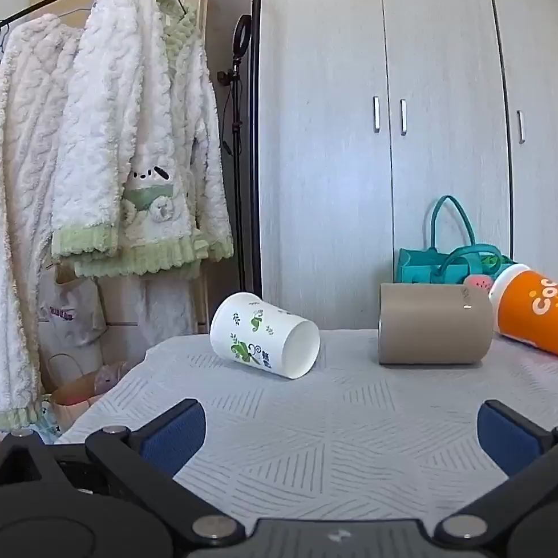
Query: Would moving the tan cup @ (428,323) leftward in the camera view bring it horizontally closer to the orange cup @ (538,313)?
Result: No.
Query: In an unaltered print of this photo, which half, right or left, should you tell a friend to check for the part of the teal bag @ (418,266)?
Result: Right.
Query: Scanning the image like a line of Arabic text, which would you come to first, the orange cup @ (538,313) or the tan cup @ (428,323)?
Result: The orange cup.
